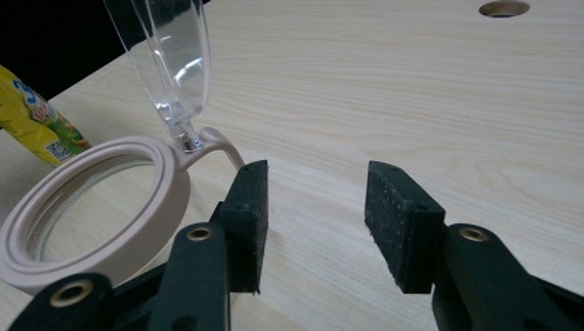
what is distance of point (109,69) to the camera 49.2 cm or so.
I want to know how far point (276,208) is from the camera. About 22.2 cm from the camera.
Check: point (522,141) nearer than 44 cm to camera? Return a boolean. true
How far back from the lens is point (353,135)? I'd say 25.7 cm.
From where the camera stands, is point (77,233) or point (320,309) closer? Point (320,309) is closer to the camera.
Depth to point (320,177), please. Close to 23.3 cm.
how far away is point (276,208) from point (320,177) They're about 4.2 cm apart.
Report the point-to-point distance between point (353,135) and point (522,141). roughly 12.2 cm
